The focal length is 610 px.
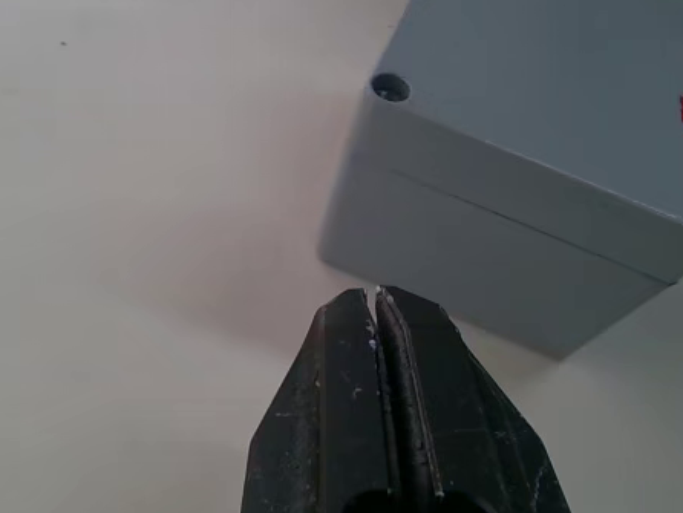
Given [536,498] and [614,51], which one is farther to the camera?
[614,51]

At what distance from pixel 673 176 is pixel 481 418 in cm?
7.6

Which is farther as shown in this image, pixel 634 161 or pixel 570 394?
pixel 570 394

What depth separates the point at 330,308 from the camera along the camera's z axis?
84 millimetres

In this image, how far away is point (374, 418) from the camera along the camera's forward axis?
0.06 m

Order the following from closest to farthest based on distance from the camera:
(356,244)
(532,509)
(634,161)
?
(532,509) < (634,161) < (356,244)

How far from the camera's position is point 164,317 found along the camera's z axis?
0.461ft

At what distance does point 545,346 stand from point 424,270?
38 mm

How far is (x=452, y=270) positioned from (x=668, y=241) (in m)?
0.04

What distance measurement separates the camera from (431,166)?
11.8 cm

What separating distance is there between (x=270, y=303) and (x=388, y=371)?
0.254 feet

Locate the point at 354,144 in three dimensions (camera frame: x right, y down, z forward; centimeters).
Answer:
(0.3, -2.2, 12.1)

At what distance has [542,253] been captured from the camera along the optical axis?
0.417 feet

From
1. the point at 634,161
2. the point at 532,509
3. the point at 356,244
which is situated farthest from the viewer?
the point at 356,244

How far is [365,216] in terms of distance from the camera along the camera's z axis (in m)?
0.14

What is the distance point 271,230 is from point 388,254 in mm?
34

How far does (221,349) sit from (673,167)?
10.1 cm

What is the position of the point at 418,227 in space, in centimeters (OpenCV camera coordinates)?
(1.7, -0.6, 13.3)

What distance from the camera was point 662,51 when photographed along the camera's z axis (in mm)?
138

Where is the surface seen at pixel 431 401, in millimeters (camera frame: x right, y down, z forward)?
(10, 16, 65)

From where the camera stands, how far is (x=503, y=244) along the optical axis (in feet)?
0.42

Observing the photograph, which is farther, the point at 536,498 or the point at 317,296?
the point at 317,296

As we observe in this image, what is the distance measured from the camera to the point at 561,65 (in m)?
0.13
